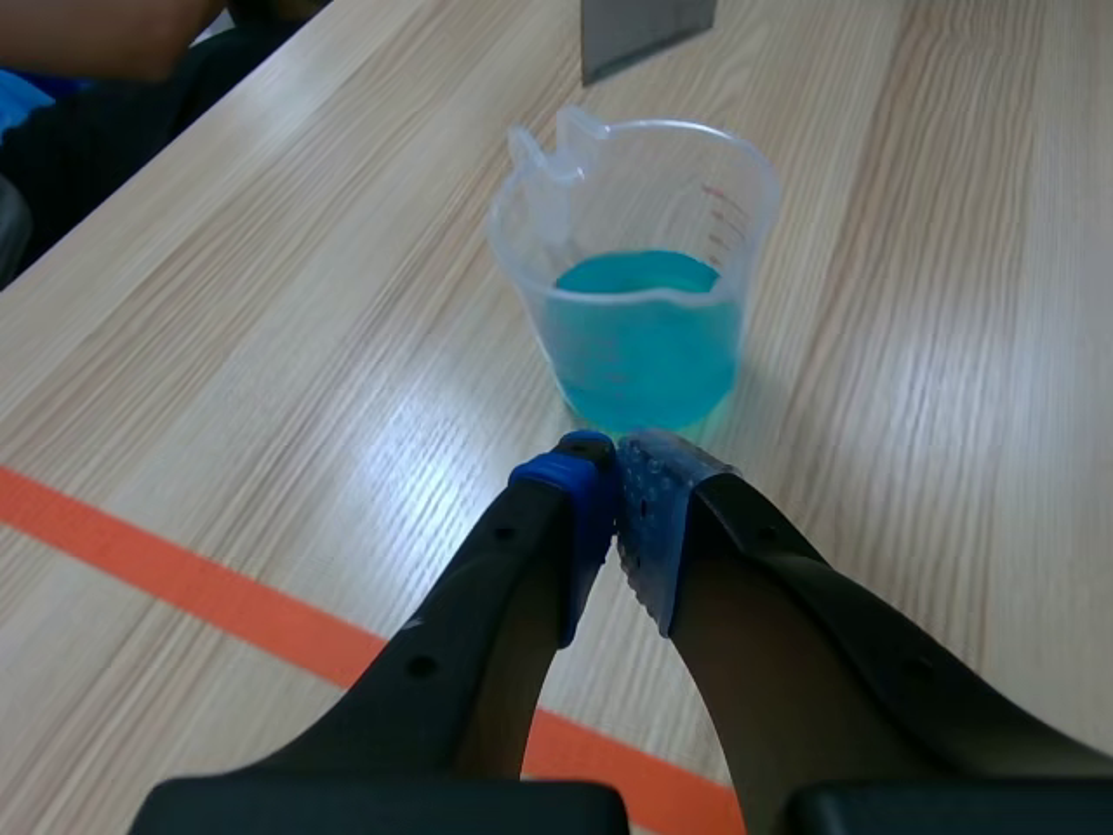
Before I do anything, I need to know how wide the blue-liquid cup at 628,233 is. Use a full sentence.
The real width of the blue-liquid cup at 628,233 is roughly 8.7 centimetres.

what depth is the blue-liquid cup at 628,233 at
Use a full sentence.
The distance between the lens and the blue-liquid cup at 628,233 is 27.5 centimetres.

